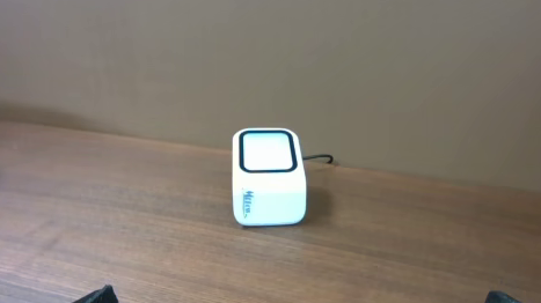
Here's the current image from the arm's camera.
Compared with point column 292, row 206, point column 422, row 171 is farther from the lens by 5 in.
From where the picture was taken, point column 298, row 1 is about 22 in away.
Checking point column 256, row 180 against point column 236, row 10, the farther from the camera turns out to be point column 236, row 10.
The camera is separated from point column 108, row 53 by 28 in.
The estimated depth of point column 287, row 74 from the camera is 24 in.
